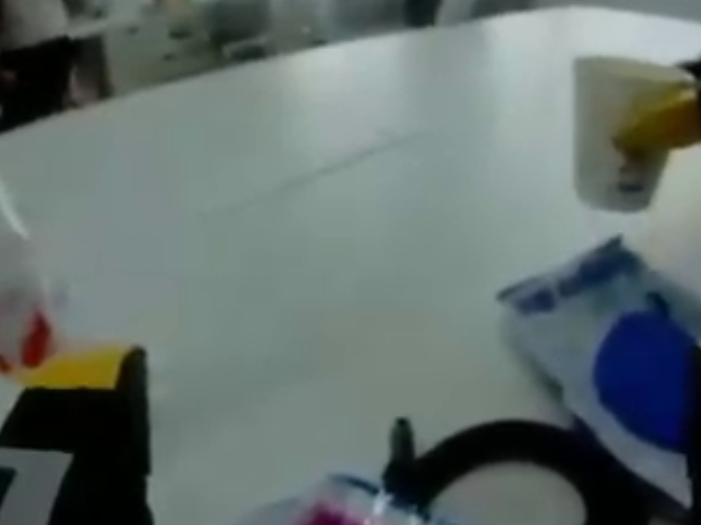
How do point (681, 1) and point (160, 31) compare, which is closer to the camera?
Going with point (681, 1).
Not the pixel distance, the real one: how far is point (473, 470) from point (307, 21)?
About 2.87 metres apart.
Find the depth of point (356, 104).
I'd estimate 0.68 metres.
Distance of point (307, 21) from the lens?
2.64 metres or so.
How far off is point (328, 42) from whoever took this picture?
That's 2.45 metres.
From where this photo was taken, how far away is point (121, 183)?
Maybe 0.52 metres.
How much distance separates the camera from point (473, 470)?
0.21 metres or so.
